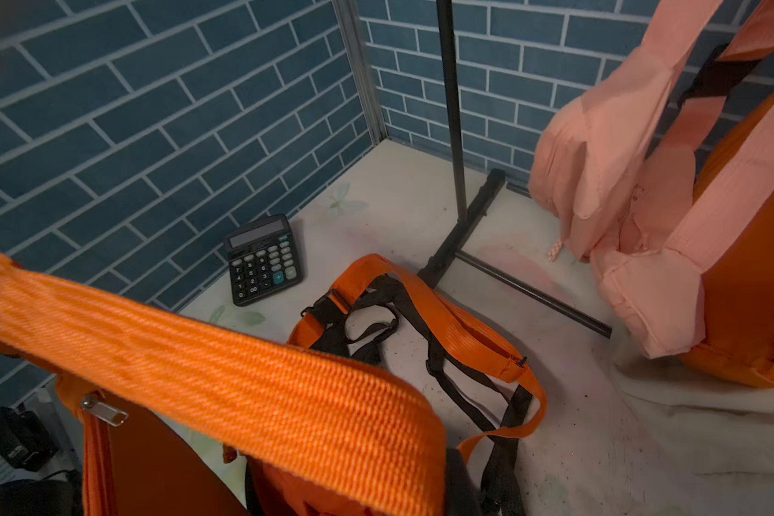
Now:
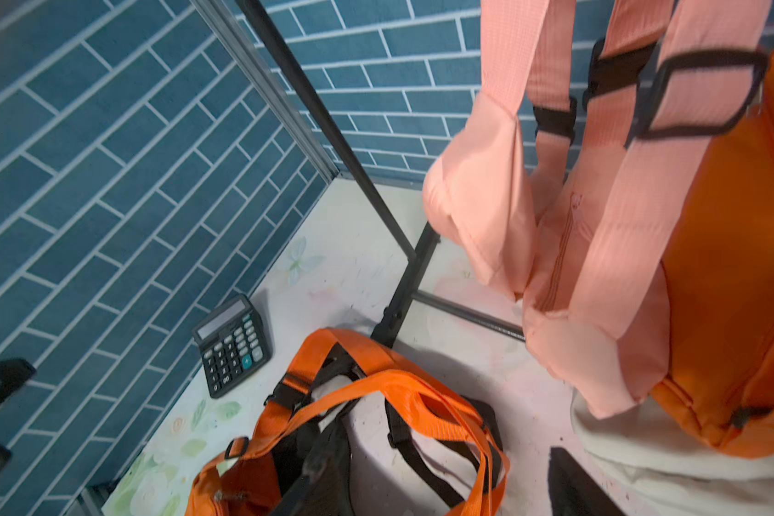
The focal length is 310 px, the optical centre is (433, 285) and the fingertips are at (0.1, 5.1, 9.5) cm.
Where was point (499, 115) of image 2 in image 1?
[657, 64]
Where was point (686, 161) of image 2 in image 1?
out of view
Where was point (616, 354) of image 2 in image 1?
[697, 288]
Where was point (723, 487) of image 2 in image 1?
[755, 417]
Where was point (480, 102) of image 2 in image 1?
[637, 54]
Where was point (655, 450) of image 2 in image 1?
[693, 389]
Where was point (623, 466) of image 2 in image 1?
[659, 404]
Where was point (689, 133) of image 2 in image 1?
out of view
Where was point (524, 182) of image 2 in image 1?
[655, 130]
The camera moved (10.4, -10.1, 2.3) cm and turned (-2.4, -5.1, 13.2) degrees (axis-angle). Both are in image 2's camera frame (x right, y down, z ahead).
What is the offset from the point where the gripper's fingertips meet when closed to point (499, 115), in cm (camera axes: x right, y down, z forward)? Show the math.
In image 1: (657, 64)
Lens distortion: small
Corrected for the turn = (657, 64) rotated by (2.4, 5.1, -13.2) degrees = (645, -26)
Parallax in x = 645 − 499 = 146 px
Pixels from centre = 645 − 433 = 212 px
Depth = (focal length × move right − pixels from centre × move ahead) / parallax = (310 × 10.4 − 212 × 2.3) / 146 = (3224 − 487.6) / 146 = 2736.4 / 146 = 18.7 cm
Right of the camera ≈ 3.9 cm
Down from the camera ≈ -9.6 cm
Offset = (right, down, depth) − fingertips = (3.9, -9.6, 18.7) − (0.1, 5.1, 9.5) = (3.8, -14.7, 9.2) cm
Between the fingers? no
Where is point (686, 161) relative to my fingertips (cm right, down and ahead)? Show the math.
In image 1: out of view, so can't triangulate
Estimated depth ≈ 13.5 cm
Right of the camera ≈ 11.0 cm
Down from the camera ≈ -5.0 cm
Offset = (right, down, depth) − fingertips = (11.0, -5.0, 13.5) − (0.1, 5.1, 9.5) = (10.9, -10.1, 4.0) cm
Between the fingers? no
